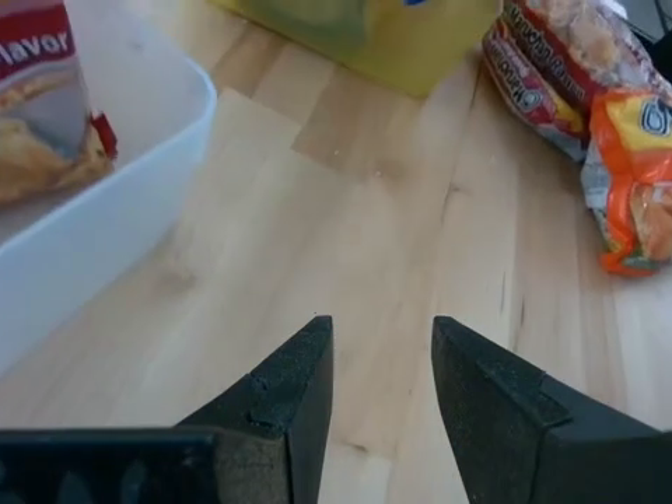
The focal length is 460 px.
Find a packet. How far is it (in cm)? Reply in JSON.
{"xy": [664, 139], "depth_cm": 24.7}
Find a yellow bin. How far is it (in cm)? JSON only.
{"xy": [402, 39], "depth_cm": 25.6}
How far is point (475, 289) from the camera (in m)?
0.23
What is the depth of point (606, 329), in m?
0.24
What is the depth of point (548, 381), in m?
0.07
